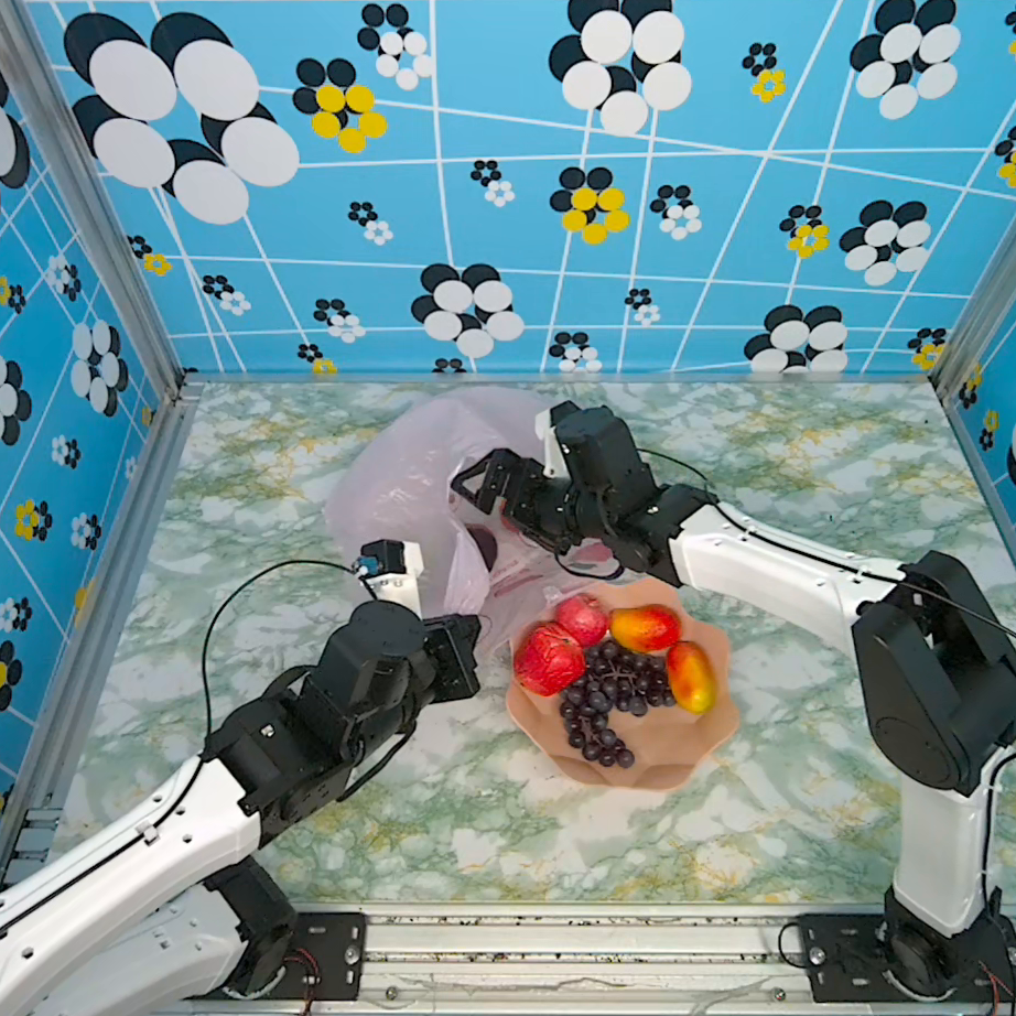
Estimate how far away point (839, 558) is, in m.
0.573
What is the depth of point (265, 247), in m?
1.101
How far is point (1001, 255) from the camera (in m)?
1.083
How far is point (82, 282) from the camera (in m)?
1.034
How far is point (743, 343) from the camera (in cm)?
122.5
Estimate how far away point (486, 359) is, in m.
1.248
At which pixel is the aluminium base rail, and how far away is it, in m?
(560, 995), 0.737 m
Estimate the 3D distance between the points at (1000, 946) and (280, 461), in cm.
97.2
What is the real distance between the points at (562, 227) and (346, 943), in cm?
85.4
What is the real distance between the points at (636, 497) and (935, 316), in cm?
71.8
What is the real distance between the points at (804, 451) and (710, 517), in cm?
54.1
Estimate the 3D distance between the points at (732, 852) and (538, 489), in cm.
41.3
